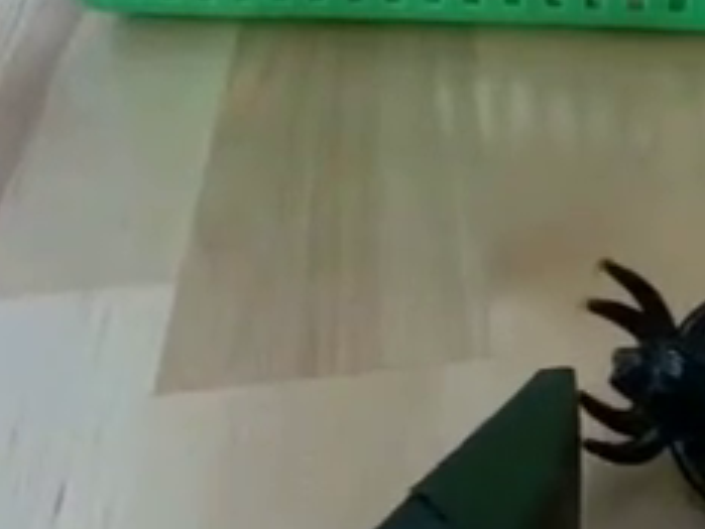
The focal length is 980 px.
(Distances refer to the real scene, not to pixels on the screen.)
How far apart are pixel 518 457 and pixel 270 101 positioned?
103 mm

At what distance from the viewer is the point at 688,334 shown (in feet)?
0.38

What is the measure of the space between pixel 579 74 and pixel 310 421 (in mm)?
75

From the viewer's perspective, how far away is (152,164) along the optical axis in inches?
6.50

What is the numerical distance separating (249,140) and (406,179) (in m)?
0.03

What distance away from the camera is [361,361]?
0.13 meters

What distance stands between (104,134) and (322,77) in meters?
0.04

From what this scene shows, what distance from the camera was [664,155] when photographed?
0.14m

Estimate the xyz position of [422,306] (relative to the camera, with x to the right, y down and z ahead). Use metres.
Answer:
(0.010, 0.006, 0.133)

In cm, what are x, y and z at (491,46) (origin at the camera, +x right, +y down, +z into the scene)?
(2.4, -3.8, 16.9)

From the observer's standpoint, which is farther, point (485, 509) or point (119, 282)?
point (119, 282)

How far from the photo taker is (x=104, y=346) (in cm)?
14.1

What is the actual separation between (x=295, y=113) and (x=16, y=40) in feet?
0.21

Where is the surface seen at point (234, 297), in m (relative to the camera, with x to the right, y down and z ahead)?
(-0.015, 0.005, 0.142)

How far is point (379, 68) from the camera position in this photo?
0.562 ft

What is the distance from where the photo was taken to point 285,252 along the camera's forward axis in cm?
14.5

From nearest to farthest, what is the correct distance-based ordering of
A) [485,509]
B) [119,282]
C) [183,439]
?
[485,509], [183,439], [119,282]

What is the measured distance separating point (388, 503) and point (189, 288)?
0.154 ft

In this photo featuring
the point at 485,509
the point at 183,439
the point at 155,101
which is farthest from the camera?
the point at 155,101

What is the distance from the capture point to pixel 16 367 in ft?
0.47

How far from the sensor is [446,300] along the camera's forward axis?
133 millimetres

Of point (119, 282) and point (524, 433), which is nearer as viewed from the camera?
point (524, 433)

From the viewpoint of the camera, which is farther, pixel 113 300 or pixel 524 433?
pixel 113 300
